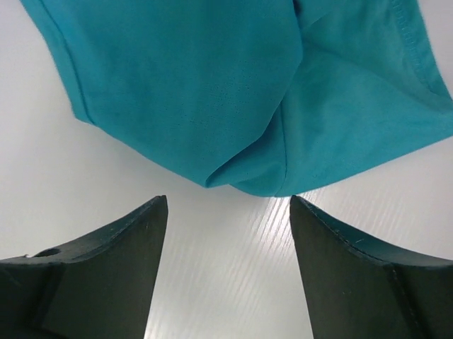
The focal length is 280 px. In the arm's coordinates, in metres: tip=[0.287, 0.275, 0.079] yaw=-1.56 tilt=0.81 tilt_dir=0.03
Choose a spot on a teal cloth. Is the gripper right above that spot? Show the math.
Teal cloth: at (262, 98)
Spot straight below the gripper: (228, 187)
Offset right in the picture ≈ 0.022 m
Offset up in the picture ≈ 0.058 m
Picture right, in the arm's axes = (cos(yaw), sin(yaw)) = (cos(-1.56), sin(-1.56)) = (0.011, -1.000)
Picture up, in the arm's axes = (-sin(yaw), cos(yaw)) = (1.000, 0.011)
Move = offset right * picture right + offset up * picture up = 0.022 * (0.011, -1.000) + 0.058 * (1.000, 0.011) = (0.058, -0.021) m
New position = tip + move = (0.287, 0.275) + (0.058, -0.021) = (0.345, 0.254) m
Distance to move = sqrt(0.058^2 + (-0.021)^2) = 0.062 m
Lined up (within 0.02 m)? 0.062 >= 0.02, so no
